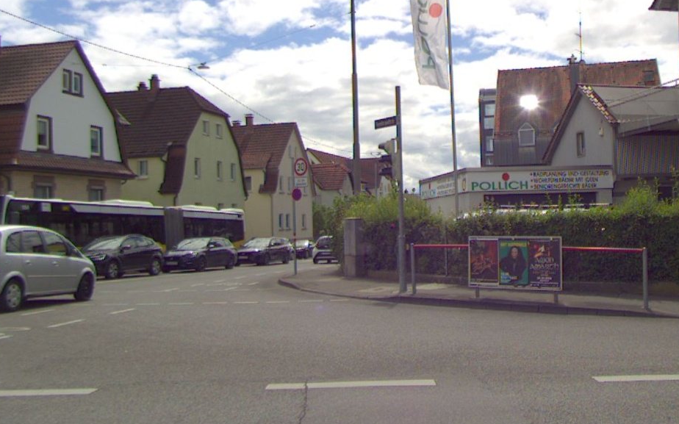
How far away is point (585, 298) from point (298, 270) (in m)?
11.9

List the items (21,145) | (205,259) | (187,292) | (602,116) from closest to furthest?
(187,292), (602,116), (205,259), (21,145)

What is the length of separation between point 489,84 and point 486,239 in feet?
147

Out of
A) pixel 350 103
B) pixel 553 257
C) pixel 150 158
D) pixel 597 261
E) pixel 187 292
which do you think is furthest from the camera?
pixel 150 158

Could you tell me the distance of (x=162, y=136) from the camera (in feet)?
157

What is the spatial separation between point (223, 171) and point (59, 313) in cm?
4066

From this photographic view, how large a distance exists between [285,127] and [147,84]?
15.2 metres

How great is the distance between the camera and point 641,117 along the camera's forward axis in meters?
23.3

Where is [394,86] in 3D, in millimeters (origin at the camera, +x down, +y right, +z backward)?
(-2607, 1213, -15525)

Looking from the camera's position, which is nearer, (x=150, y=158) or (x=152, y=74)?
(x=150, y=158)

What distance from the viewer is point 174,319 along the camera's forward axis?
11.4 metres

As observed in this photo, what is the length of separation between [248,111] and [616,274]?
5513cm

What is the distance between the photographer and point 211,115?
169 feet

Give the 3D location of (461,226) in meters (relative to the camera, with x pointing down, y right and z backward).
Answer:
(0.32, 2.72, -15.92)

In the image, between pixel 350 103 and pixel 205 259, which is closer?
pixel 350 103

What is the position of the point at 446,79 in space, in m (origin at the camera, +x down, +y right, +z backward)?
(-4.56, 3.87, -25.56)

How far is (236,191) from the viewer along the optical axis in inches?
2164

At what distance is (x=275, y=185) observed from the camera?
61867mm

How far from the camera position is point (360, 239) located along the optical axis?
19812mm

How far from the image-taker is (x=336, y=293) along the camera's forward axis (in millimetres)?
14966

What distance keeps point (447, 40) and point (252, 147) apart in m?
39.5

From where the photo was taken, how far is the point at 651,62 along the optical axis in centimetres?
5182

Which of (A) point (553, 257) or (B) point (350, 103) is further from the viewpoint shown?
(B) point (350, 103)
